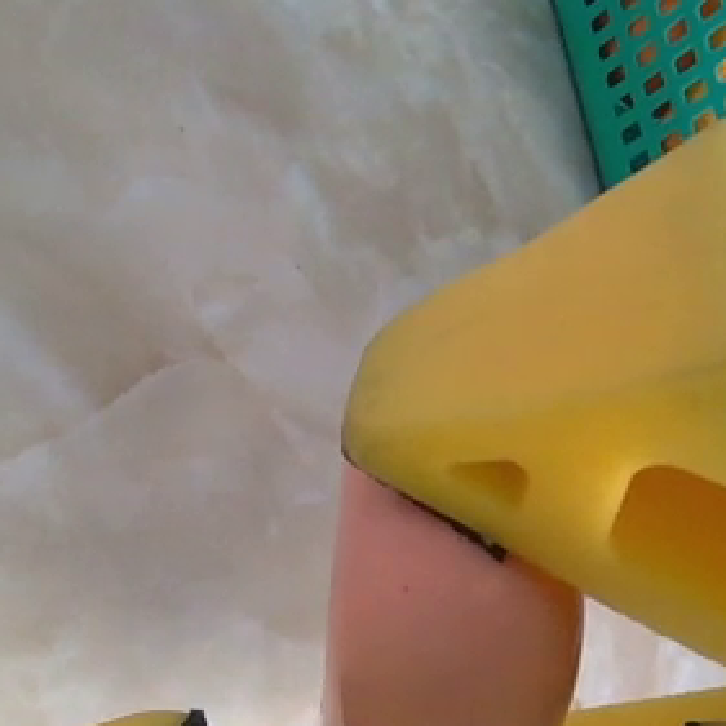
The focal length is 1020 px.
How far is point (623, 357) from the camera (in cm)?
6.5
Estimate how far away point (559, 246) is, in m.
0.081
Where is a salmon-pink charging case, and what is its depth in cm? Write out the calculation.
Location: (450, 639)
Endpoints: (325, 701), (561, 725)
Size in the image = √((561 − 325)² + (725 − 701)²) = 237 px
Actual size ≈ 1.9 cm
Depth = focal length × actual size ÷ size in the image = 1020 × 1.9 ÷ 237 = 8.2 cm
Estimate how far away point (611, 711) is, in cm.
13.1
